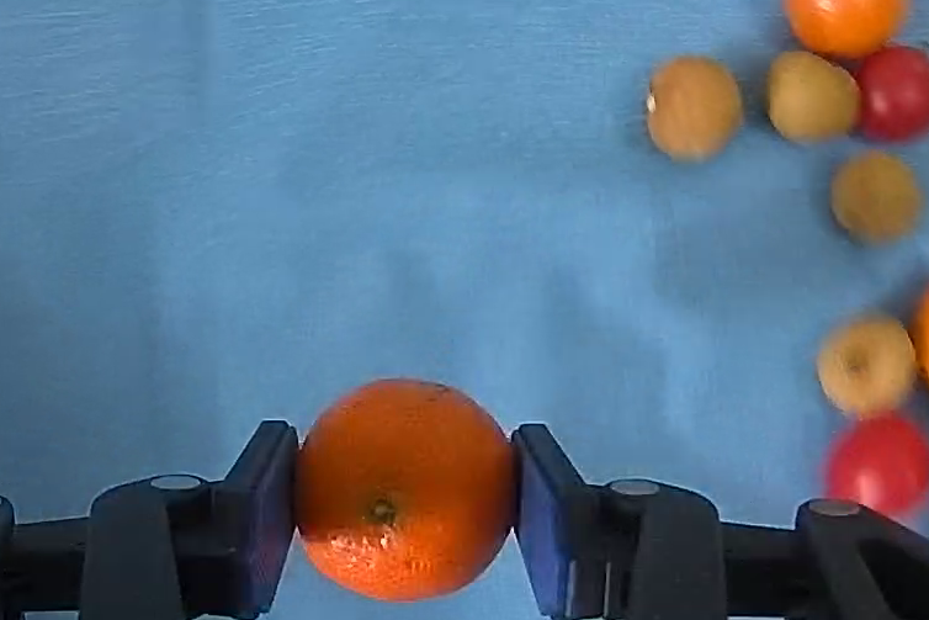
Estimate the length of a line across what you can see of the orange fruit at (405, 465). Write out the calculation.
Actual span ~ 3.2 cm
Edges: (405, 379), (405, 600)
Span in pixels = 600 - 379 = 221 px
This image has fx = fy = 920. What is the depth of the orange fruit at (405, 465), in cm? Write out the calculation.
Distance from the camera = focal length * actual span / span in pixels = 920 * 3.2 / 221 = 13.3 cm
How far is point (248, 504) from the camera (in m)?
0.102
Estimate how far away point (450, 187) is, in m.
0.238
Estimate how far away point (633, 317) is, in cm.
23.1
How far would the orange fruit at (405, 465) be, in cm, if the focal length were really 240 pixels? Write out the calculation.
Distance from the camera = focal length * actual span / span in pixels = 240 * 3.2 / 221 = 3.5 cm
